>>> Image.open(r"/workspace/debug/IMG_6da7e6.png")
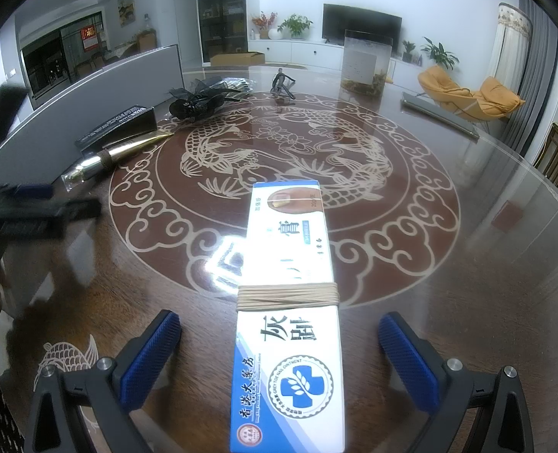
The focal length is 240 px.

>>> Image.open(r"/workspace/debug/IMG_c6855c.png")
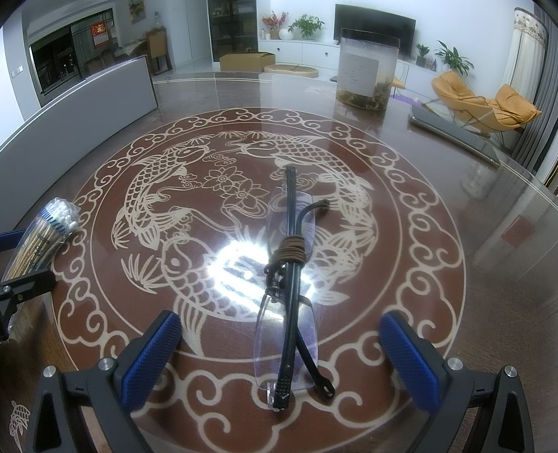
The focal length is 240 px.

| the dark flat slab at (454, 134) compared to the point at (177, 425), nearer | the point at (177, 425) |
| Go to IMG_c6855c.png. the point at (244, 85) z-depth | 37 cm |
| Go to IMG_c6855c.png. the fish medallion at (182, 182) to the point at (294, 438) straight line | 18 cm |
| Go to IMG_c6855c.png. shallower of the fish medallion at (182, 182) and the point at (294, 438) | the point at (294, 438) |
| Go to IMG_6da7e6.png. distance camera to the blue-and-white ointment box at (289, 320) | 9 cm |
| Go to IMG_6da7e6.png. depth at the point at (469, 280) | 13 cm |
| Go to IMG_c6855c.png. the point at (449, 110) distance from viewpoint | 124 cm |
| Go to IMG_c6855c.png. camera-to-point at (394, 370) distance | 8 cm |
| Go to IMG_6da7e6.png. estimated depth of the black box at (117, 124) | 21 cm |
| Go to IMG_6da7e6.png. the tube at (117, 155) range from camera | 21 cm |
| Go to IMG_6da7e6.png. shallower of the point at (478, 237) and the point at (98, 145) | the point at (478, 237) |
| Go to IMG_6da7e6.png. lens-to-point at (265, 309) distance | 10 cm |
